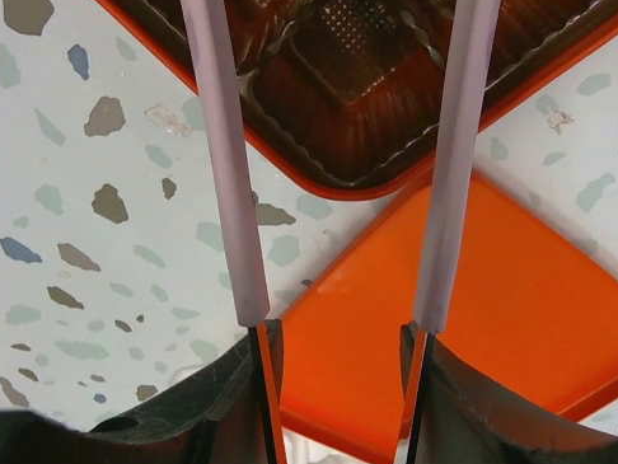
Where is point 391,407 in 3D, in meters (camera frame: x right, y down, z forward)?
(0.050, 0.106, 0.294)

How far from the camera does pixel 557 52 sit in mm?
121

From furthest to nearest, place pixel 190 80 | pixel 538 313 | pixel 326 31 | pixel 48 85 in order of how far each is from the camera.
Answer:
pixel 538 313
pixel 48 85
pixel 326 31
pixel 190 80

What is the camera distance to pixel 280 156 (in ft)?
0.453

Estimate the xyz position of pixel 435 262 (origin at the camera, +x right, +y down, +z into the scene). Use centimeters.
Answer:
(2.6, 0.6, 10.3)

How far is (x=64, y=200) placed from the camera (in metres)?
0.223

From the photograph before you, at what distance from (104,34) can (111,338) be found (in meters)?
0.162

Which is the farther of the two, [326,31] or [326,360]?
[326,360]

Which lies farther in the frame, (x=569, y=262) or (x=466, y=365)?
(x=569, y=262)

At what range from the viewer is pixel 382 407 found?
294 mm

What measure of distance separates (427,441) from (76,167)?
18.0cm

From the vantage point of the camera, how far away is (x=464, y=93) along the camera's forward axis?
0.311 ft

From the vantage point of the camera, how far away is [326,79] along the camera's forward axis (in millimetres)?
179

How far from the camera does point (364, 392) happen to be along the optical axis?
286 millimetres

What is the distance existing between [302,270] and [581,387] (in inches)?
7.18

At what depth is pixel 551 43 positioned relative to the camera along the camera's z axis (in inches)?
4.82

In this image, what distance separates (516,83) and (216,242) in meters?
0.148
